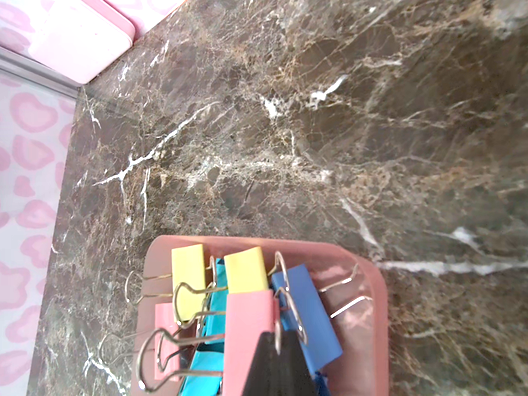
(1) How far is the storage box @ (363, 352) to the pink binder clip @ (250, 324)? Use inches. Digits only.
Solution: 2.8
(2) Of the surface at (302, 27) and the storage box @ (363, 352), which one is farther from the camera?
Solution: surface at (302, 27)
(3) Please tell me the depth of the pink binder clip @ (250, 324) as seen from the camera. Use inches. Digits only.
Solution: 4.8
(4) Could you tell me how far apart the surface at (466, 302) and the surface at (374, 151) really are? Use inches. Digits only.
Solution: 3.4
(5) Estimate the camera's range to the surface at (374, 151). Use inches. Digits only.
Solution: 6.2
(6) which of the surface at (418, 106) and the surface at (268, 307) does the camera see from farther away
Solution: surface at (418, 106)
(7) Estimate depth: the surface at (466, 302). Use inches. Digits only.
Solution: 4.8
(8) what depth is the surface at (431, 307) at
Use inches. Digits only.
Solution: 5.1
